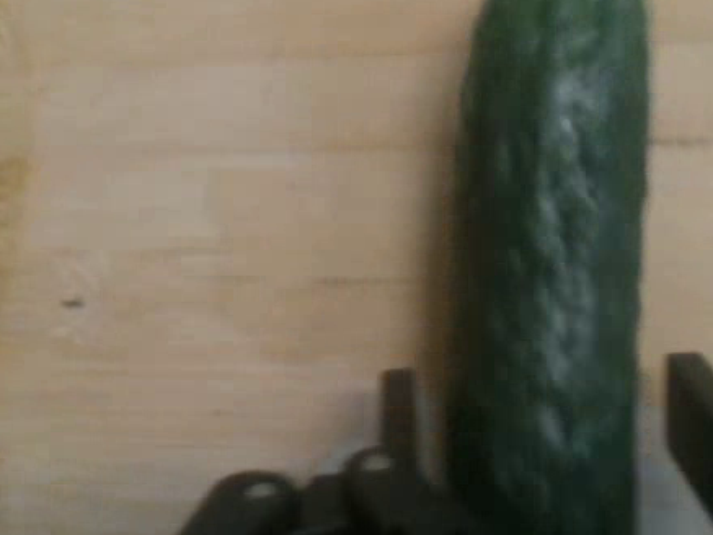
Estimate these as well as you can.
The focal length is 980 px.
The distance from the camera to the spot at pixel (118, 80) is 235 mm.
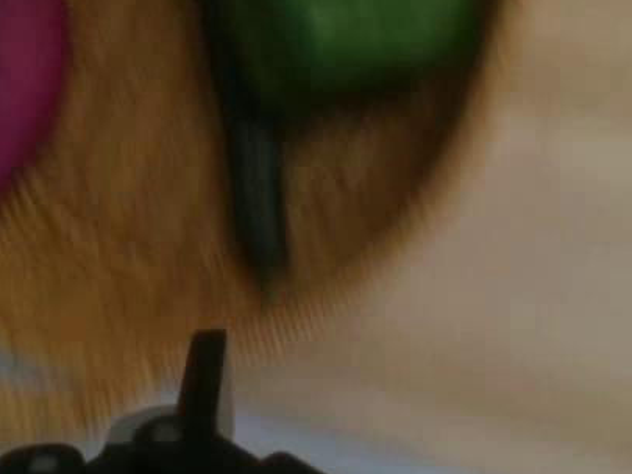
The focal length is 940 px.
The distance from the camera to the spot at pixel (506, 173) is 408 mm.
